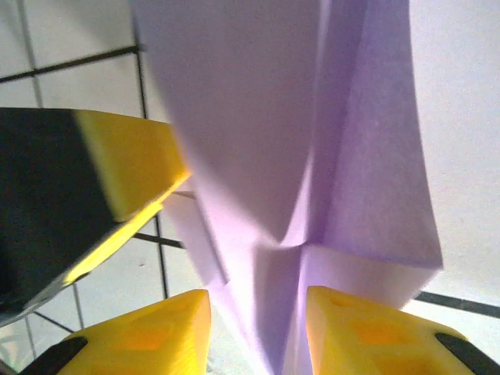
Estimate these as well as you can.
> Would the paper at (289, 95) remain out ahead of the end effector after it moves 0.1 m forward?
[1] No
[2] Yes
[1]
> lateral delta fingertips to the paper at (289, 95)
1.3 cm right
